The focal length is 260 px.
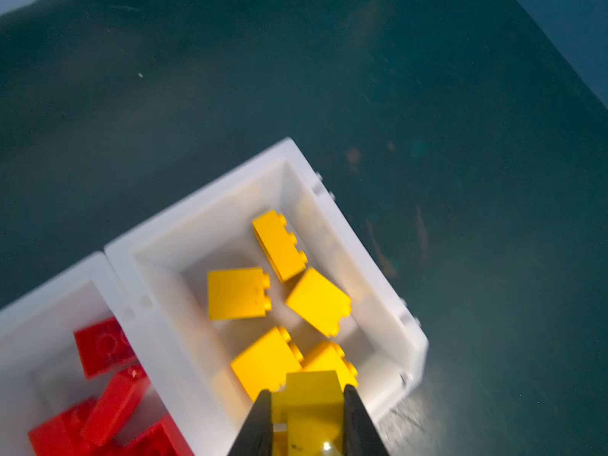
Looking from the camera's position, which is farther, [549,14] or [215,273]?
[549,14]

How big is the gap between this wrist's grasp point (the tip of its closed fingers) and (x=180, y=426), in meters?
0.07

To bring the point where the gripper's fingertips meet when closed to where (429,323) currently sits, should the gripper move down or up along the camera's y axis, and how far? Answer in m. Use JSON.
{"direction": "down", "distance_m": 0.023}

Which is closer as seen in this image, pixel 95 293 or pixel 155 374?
pixel 155 374

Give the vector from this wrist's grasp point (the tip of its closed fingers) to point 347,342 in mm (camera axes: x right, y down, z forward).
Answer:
(36, 33, 116)

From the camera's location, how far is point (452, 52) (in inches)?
11.08

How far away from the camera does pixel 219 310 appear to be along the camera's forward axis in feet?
0.57

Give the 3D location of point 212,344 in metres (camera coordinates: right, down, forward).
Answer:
(-0.062, 0.074, 0.169)

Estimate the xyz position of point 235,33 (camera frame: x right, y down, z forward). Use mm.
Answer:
(-67, -177, 260)

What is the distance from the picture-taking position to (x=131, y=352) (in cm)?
17.3

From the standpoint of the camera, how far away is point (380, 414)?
0.16 meters

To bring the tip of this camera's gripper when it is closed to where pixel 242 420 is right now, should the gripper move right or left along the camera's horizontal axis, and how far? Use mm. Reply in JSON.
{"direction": "left", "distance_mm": 34}

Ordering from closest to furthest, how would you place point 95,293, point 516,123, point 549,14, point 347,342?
point 95,293, point 347,342, point 516,123, point 549,14

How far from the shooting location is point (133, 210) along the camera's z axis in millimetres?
215

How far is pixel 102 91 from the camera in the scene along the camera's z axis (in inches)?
9.24

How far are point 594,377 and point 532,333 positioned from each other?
0.224ft

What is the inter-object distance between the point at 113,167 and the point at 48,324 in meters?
0.13

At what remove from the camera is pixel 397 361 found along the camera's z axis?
182 millimetres

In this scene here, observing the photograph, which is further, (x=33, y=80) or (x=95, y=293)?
(x=33, y=80)

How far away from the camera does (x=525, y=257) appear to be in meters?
0.24

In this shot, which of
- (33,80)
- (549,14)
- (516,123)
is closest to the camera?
(33,80)

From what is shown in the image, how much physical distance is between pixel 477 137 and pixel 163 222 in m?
0.29

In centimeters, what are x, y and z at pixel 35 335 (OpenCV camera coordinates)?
(-14.9, 5.6, 14.0)

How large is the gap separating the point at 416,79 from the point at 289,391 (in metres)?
0.30

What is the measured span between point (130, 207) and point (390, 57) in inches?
11.12

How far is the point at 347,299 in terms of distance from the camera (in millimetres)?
185

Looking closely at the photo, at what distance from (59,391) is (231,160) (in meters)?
0.21
